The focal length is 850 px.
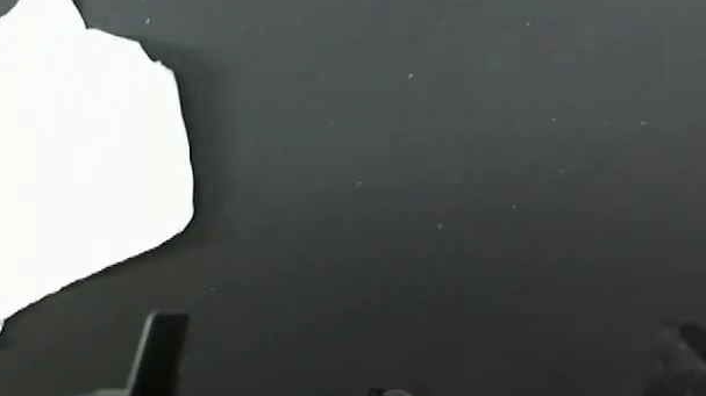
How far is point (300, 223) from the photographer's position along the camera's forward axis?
1.769 feet

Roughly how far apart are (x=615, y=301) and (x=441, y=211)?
0.124 metres

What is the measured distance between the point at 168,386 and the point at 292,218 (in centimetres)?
41.2

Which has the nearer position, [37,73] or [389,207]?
[37,73]

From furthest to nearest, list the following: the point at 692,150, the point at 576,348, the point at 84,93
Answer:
the point at 576,348, the point at 692,150, the point at 84,93

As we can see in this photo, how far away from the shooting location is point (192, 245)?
545 mm

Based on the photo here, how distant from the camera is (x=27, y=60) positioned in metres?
0.496

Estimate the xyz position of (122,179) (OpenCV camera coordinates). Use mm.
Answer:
(-138, -11, 503)

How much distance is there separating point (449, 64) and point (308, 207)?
120mm

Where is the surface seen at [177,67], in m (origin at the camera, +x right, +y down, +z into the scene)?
(-0.106, -0.079, 0.512)

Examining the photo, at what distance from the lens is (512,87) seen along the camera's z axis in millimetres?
512

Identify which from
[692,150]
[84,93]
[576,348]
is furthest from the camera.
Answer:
[576,348]

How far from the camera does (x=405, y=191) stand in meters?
0.532

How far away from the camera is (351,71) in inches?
20.12

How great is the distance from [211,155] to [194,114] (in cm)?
2.7

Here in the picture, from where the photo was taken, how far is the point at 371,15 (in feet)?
1.645

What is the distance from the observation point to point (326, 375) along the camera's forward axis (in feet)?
1.875

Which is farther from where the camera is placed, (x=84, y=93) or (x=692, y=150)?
(x=692, y=150)

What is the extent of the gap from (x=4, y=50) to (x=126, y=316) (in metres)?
0.188

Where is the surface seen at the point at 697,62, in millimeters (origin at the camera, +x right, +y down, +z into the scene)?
(191, -75, 507)

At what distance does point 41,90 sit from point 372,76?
196mm

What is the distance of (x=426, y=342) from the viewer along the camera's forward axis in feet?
1.844
